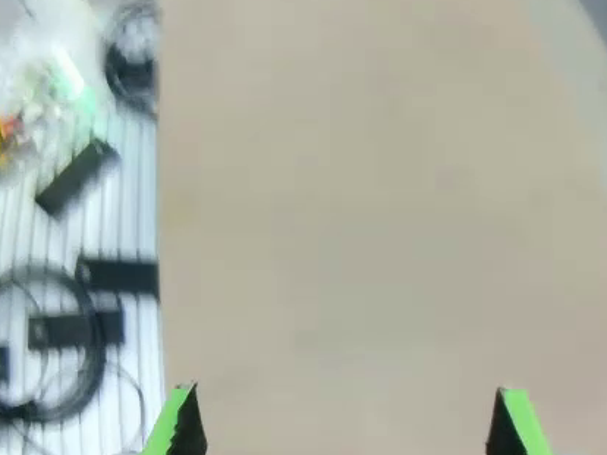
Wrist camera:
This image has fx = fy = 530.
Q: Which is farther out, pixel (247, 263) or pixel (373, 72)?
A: pixel (373, 72)
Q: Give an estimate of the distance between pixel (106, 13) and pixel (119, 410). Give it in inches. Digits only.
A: 29.1
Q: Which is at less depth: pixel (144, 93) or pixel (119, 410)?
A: pixel (119, 410)
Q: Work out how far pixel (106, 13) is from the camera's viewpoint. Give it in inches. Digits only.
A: 37.3
